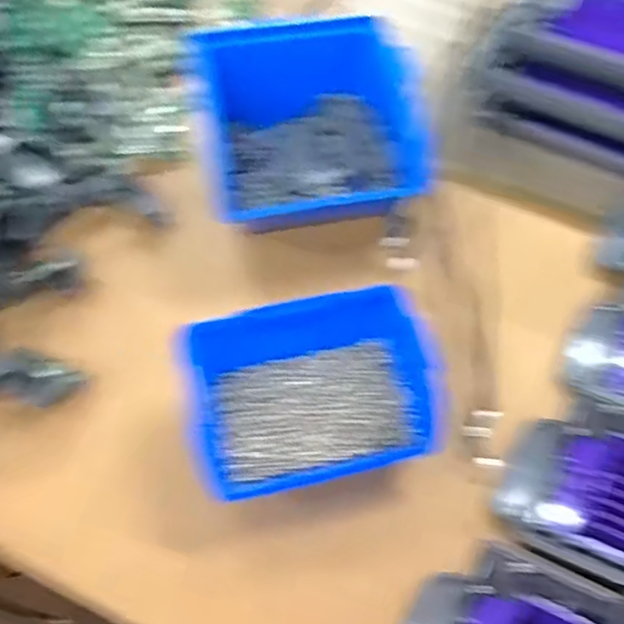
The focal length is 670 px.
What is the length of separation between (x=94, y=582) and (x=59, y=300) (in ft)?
0.53

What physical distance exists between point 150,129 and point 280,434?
9.85 inches

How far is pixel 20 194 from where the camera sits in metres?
0.40

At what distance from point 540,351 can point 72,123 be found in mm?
317

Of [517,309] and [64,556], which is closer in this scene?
[64,556]

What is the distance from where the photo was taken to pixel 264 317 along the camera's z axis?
1.084ft

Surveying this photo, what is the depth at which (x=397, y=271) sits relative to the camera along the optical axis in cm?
39.4

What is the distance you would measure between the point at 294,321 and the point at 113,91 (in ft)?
0.80

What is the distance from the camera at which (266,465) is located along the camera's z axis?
12.17 inches

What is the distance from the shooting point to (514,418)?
1.078 ft

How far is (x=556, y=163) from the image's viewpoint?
0.43 metres

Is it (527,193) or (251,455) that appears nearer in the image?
(251,455)

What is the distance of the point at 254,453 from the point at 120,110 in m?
0.27

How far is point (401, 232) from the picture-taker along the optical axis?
1.349 ft

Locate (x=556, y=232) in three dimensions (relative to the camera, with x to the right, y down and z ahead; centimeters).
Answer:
(15.1, -4.6, 40.8)

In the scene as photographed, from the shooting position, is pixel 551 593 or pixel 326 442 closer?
pixel 551 593

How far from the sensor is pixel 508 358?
14.03 inches

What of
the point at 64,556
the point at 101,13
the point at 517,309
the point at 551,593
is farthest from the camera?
the point at 101,13

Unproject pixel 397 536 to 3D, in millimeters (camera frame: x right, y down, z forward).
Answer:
(41, 106, 299)

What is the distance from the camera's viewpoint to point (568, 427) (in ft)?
1.01

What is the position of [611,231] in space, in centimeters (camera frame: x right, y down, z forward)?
(18.3, -4.7, 40.1)

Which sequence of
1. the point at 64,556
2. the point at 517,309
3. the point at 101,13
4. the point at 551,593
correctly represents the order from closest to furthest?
the point at 551,593, the point at 64,556, the point at 517,309, the point at 101,13

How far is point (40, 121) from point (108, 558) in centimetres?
26.8
